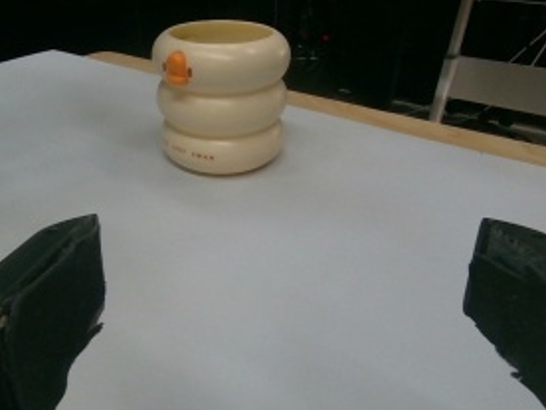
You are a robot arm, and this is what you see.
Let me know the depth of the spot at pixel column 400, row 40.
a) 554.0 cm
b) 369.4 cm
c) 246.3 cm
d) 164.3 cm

d

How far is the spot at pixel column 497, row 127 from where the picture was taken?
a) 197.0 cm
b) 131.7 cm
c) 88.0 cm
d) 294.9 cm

a

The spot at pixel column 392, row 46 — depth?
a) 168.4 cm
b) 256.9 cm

a

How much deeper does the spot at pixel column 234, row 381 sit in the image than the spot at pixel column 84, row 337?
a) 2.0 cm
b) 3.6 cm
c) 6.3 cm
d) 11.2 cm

d

